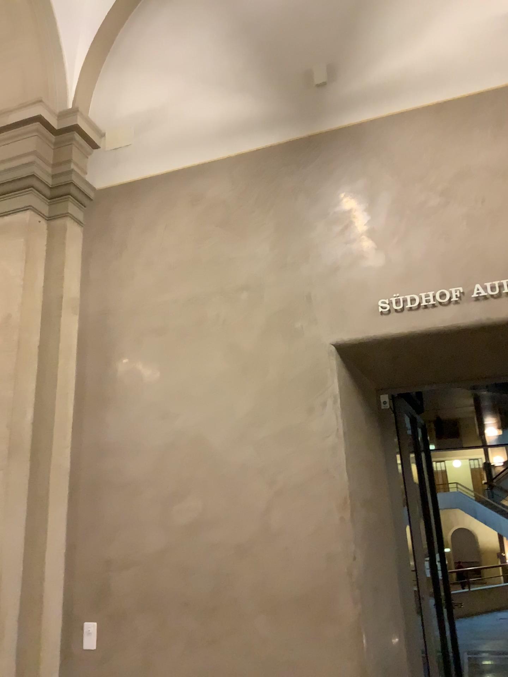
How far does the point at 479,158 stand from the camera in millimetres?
3379

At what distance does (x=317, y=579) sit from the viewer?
2998 millimetres

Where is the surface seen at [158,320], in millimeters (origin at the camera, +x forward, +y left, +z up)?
(3812, 637, 77)

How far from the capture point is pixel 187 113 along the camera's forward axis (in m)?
4.25

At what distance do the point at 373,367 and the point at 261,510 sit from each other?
3.67 feet

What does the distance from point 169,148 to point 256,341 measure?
1712 mm

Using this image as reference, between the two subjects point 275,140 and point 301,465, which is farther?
point 275,140

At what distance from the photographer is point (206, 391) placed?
11.6 ft

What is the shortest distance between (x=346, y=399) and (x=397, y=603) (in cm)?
125

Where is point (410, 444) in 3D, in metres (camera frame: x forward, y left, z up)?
(3.95, -1.10, -0.79)

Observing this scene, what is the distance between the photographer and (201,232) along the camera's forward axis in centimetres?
390

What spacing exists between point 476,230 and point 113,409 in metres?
2.51

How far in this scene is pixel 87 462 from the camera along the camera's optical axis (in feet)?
12.0

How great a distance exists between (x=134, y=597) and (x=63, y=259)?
2.29 meters

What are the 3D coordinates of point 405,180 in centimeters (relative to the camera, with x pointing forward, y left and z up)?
(351, -95, 94)

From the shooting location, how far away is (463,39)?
12.0 ft

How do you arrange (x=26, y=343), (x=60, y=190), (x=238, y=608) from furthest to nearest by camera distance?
(x=60, y=190), (x=26, y=343), (x=238, y=608)

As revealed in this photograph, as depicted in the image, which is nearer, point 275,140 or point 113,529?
point 113,529

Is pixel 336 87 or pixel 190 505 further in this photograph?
pixel 336 87

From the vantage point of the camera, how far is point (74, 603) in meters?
3.38

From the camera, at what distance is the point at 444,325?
3168 mm

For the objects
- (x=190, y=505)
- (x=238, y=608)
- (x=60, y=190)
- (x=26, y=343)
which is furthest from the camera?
(x=60, y=190)

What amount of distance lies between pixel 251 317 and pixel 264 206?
2.58 feet
